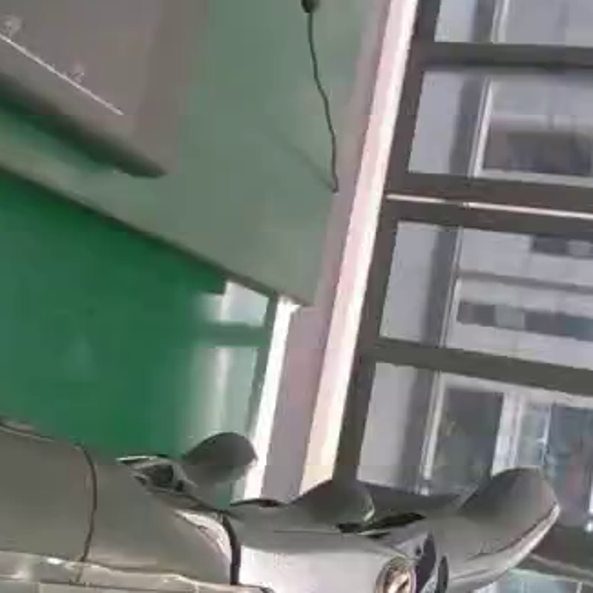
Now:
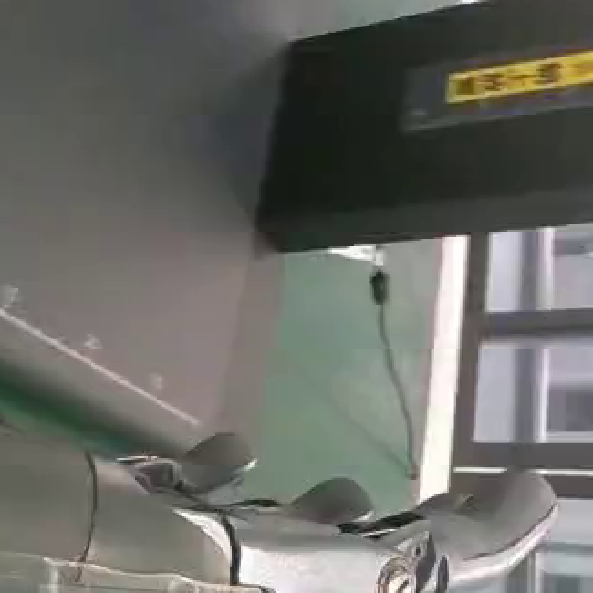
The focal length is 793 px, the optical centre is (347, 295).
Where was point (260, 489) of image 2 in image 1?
[183, 187]
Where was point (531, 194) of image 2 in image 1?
out of view
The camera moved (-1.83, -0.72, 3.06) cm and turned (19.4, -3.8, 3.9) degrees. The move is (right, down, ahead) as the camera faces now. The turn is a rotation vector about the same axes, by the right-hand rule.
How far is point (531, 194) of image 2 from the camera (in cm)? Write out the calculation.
Match in image 1: out of view, so can't triangulate
Depth by eye ≈ 40.8 cm
